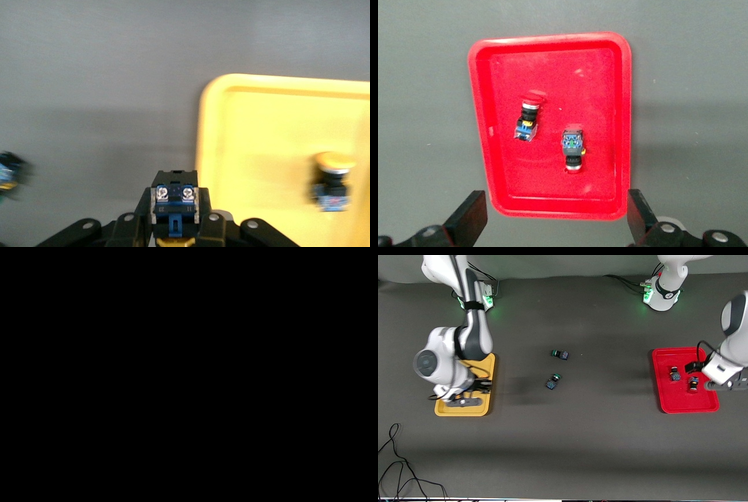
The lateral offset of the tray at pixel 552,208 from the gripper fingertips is 3.0 centimetres left.
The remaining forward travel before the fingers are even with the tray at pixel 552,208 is 29.9 centimetres.
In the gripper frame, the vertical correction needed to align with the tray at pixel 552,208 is 15.1 centimetres down.
